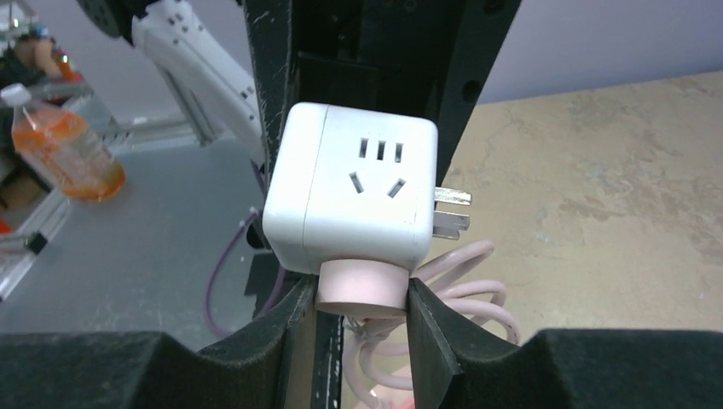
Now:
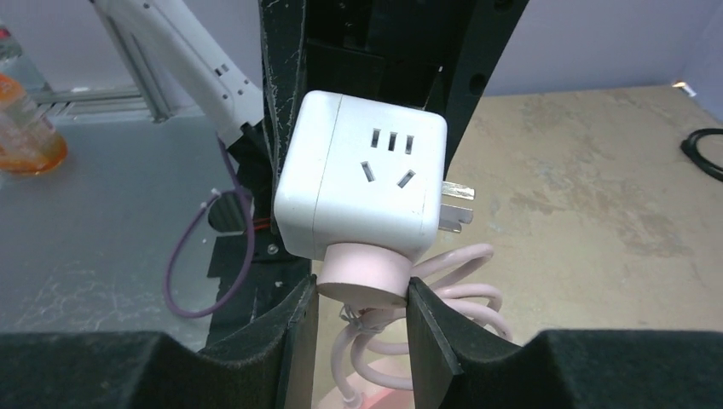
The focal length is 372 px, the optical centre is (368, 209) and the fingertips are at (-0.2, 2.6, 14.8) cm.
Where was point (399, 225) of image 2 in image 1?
[390, 236]
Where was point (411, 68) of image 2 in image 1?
[412, 78]
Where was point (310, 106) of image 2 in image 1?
[295, 119]
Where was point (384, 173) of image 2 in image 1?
[373, 183]
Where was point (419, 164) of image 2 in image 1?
[409, 172]
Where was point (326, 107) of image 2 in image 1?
[312, 119]
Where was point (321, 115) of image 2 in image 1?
[307, 127]
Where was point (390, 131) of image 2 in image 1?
[379, 140]
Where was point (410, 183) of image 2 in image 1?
[401, 192]
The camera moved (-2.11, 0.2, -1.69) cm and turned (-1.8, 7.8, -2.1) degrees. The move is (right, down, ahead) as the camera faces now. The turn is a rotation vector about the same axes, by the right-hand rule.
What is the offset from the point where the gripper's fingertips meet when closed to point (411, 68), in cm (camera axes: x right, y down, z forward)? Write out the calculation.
Match in image 1: (412, 78)
Lens distortion: small
With the camera's turn undone = (412, 78) rotated by (1.8, -7.8, 2.1) degrees = (366, 67)
Parallax in x = 366 - 411 = -45 px
Pixels from centre = 366 - 368 = -2 px
Depth = (focal length × move right - pixels from centre × move ahead) / parallax = (372 × (-2.11) - (-2) × (-1.69)) / (-45) = (-784.92 - 3.38) / (-45) = -788.3 / (-45) = 17.5 cm
Right of the camera = (x - centre x) × depth / focal length = (411 - 368) × 17.5 / 372 = 2.0 cm
Down from the camera = (y - centre y) × depth / focal length = (68 - 209) × 17.5 / 372 = -6.6 cm
From the fingertips = (right, down, depth) - fingertips = (2.0, -6.6, 17.5) - (-0.2, 2.6, 14.8) = (2.2, -9.2, 2.7) cm
Between the fingers? no
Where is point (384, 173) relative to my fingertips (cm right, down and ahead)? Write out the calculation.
Match in image 1: (373, 183)
Lens distortion: small
With the camera's turn undone = (373, 183) rotated by (1.8, -7.8, 2.1) degrees = (323, 170)
Parallax in x = 323 - 384 = -61 px
Pixels from centre = 323 - 368 = -45 px
Depth = (focal length × move right - pixels from centre × move ahead) / parallax = (372 × (-2.11) - (-45) × (-1.69)) / (-61) = (-784.92 - 76.05) / (-61) = -860.97 / (-61) = 14.1 cm
Right of the camera = (x - centre x) × depth / focal length = (384 - 368) × 14.1 / 372 = 0.6 cm
Down from the camera = (y - centre y) × depth / focal length = (173 - 209) × 14.1 / 372 = -1.4 cm
From the fingertips = (right, down, depth) - fingertips = (0.6, -1.4, 14.1) - (-0.2, 2.6, 14.8) = (0.8, -4.0, -0.7) cm
Between the fingers? no
